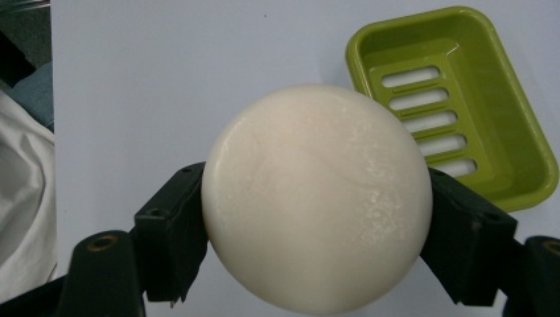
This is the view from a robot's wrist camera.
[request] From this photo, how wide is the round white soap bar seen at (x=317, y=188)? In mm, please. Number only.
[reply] 59
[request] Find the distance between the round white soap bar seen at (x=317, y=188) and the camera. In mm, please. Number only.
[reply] 71
